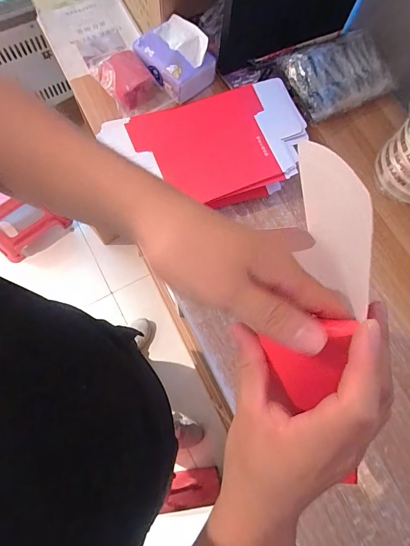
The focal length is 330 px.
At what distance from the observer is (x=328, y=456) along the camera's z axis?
0.166 meters

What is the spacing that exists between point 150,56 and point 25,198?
20.41 inches

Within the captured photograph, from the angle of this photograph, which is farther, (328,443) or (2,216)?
(2,216)

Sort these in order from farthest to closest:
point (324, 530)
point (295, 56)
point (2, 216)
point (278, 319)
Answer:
point (2, 216)
point (295, 56)
point (324, 530)
point (278, 319)

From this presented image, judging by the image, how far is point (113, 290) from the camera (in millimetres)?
1355

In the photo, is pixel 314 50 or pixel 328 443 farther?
pixel 314 50

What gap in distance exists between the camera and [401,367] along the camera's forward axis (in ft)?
1.688

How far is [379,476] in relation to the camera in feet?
1.560

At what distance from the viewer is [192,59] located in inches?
23.79

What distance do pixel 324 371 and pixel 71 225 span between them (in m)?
1.360

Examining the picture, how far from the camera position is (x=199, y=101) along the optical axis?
0.551 metres

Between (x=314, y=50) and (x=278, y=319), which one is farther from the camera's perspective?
(x=314, y=50)

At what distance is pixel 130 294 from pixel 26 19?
3.386ft

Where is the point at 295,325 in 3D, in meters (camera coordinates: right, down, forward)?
(0.045, 0.026, 0.163)

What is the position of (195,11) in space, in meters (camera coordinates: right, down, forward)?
(-0.020, -0.529, 0.639)

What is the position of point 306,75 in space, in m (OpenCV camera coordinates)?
(0.194, -0.377, 0.611)

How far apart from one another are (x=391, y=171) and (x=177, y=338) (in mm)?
967

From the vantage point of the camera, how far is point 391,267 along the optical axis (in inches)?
21.97

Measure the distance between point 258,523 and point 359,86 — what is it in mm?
706

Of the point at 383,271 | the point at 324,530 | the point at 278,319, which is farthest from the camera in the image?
the point at 383,271

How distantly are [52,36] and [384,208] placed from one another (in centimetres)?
84.3

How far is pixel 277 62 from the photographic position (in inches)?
25.26

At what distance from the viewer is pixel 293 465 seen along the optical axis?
0.576 ft
